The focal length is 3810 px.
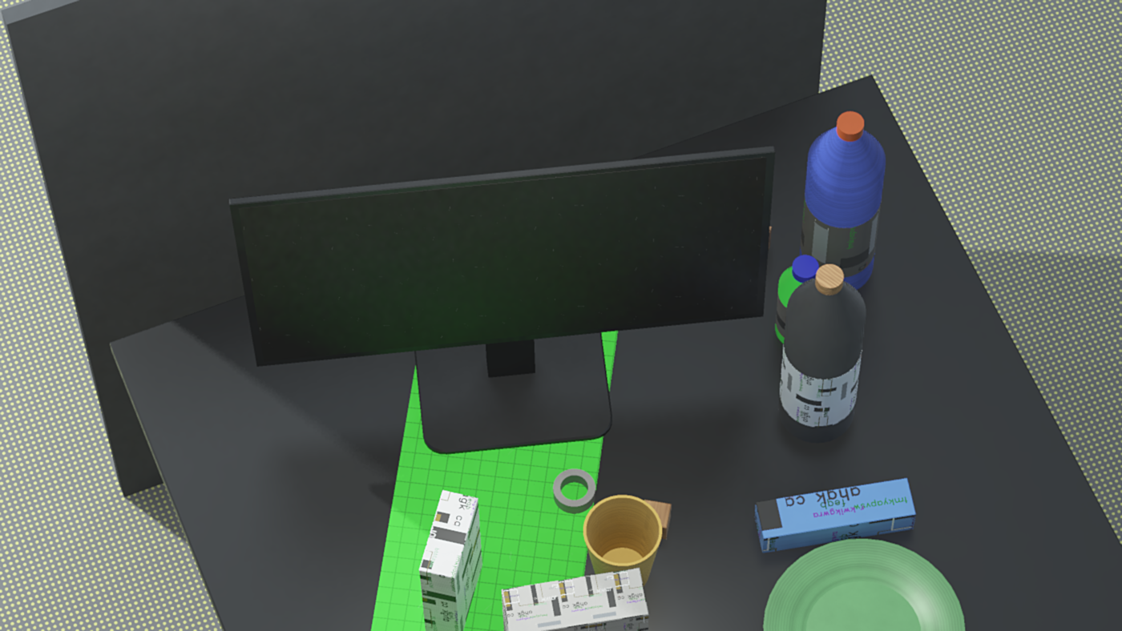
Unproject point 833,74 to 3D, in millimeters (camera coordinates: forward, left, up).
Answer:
(5454, -390, 344)

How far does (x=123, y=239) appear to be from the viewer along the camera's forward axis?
459.2cm

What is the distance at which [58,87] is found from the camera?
4.272 meters

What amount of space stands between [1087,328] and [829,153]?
1077 millimetres

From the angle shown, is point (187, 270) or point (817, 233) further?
point (187, 270)

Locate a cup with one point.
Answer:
(623, 535)

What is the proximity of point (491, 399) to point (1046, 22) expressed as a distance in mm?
1427

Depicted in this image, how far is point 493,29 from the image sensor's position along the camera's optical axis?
452.0 cm

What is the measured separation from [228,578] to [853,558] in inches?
27.89

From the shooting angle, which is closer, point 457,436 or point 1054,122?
point 457,436

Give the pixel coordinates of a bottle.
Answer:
[821, 357]

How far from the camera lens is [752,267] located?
13.952 feet

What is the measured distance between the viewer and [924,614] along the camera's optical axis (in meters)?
4.285

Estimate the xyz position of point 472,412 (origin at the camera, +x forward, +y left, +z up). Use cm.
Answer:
(441.0, 10.2, -11.3)

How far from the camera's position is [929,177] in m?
5.369

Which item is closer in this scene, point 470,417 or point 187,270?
point 470,417

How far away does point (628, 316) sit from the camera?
14.173ft

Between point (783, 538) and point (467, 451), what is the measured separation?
380 millimetres

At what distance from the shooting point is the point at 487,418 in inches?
173.46
